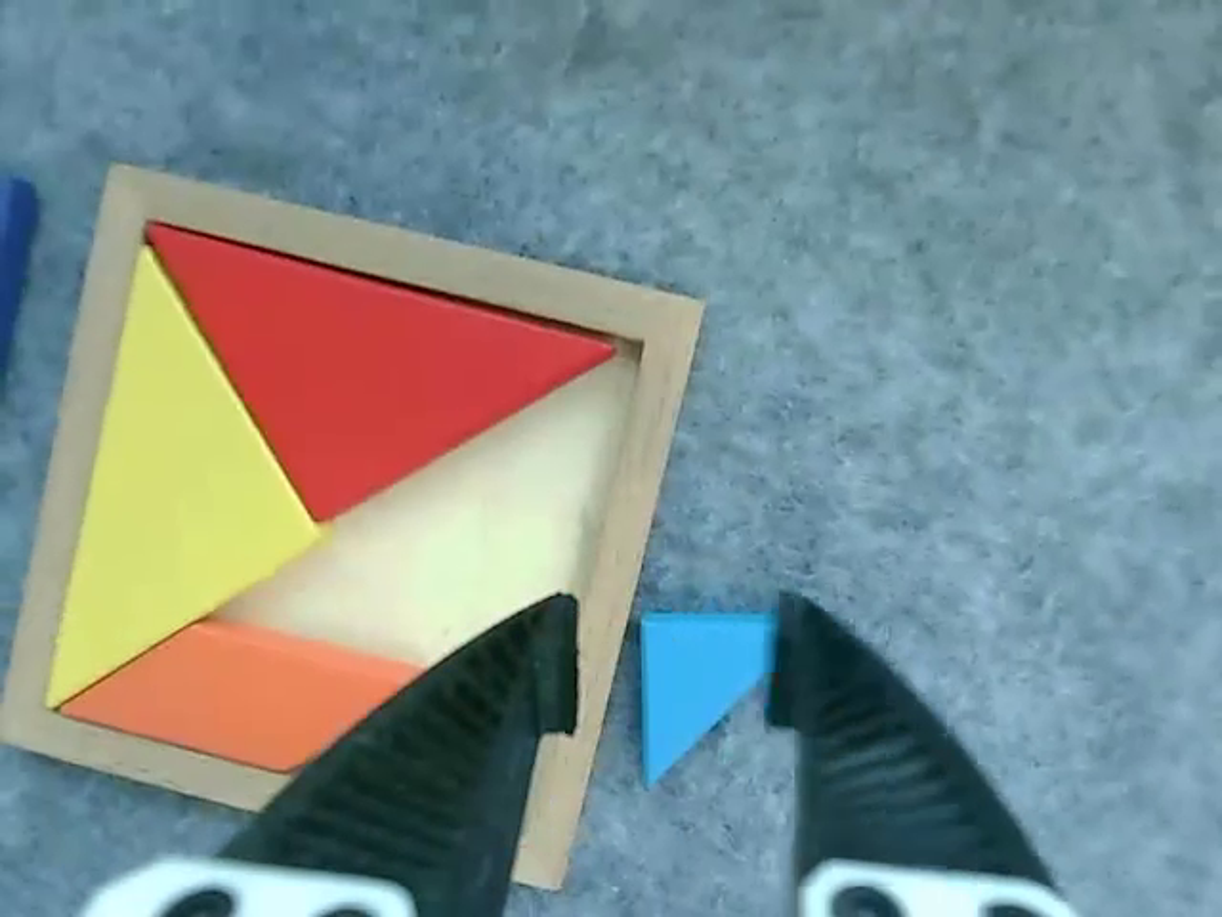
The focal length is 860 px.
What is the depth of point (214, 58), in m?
0.176
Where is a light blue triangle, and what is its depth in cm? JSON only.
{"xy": [701, 660], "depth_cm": 16.7}
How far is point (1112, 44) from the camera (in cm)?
16.5
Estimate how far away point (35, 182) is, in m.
0.179
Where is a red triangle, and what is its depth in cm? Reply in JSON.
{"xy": [363, 377], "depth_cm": 16.8}
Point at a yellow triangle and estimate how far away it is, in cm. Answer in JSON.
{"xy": [193, 511], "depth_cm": 16.9}
